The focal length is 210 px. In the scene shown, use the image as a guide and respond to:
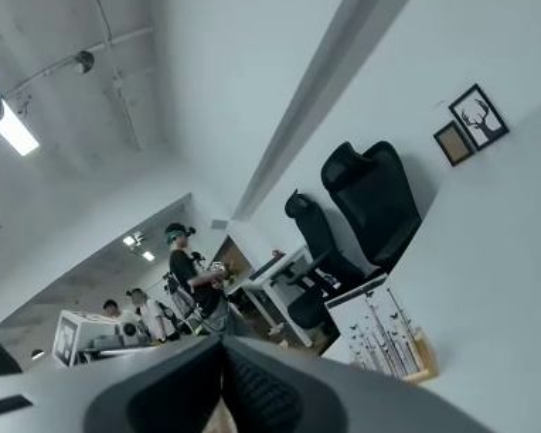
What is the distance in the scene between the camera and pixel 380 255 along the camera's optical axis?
63.7 centimetres

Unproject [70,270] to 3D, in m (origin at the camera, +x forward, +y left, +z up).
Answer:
(1.717, 2.216, -0.578)

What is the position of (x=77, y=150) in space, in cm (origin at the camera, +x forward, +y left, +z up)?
(179.8, 212.6, 81.0)

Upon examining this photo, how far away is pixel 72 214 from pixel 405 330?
301.4 cm

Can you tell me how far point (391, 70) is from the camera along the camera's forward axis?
2.392 feet

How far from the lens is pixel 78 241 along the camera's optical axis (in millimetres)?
1850

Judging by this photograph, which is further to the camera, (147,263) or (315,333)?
(147,263)

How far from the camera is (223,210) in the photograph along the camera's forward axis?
2.517 m

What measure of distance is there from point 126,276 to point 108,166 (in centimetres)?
215.6

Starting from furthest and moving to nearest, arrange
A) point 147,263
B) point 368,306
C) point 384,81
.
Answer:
point 147,263 > point 384,81 > point 368,306

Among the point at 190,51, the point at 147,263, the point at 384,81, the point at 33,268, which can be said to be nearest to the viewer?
the point at 384,81

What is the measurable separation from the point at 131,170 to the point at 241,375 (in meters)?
2.965

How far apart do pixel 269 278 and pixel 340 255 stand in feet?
1.941

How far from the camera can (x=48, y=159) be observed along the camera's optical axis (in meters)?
1.594

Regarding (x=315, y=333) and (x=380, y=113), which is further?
(x=315, y=333)

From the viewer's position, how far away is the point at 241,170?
66.90 inches

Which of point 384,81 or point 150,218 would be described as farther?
point 150,218

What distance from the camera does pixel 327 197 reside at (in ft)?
4.448

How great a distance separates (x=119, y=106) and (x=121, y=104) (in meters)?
0.097

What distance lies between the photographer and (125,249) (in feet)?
11.049

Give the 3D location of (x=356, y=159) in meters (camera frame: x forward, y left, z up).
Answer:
(0.903, -0.367, 0.245)

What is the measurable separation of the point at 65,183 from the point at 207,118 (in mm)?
2095

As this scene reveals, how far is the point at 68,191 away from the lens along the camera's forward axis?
6.435ft
